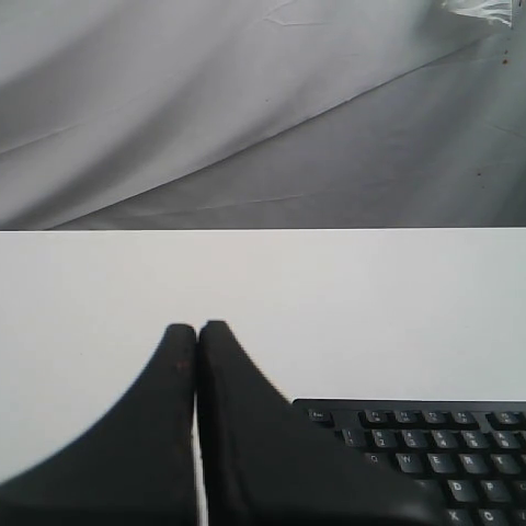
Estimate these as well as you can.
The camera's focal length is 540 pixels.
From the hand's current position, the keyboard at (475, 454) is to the right.
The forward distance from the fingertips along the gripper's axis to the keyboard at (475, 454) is 15.2 cm.
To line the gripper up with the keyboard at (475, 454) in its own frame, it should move 16.3 cm to the right and 15.6 cm down.
